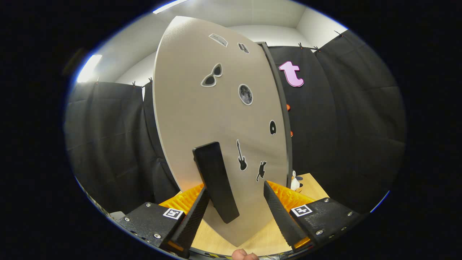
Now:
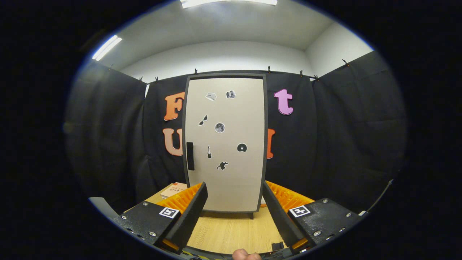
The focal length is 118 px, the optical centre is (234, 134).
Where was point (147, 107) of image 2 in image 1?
[147, 109]
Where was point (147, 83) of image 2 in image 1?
[142, 86]
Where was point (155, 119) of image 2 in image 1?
hidden
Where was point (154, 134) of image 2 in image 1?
hidden
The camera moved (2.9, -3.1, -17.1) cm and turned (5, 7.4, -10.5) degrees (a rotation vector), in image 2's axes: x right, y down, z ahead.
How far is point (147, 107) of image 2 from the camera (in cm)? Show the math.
In image 1: (147, 109)
Lens distortion: too large to triangulate
Estimated depth ≈ 99.2 cm
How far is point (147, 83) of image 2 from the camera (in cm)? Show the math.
In image 1: (142, 86)
Lens distortion: too large to triangulate
Estimated depth ≈ 102.4 cm
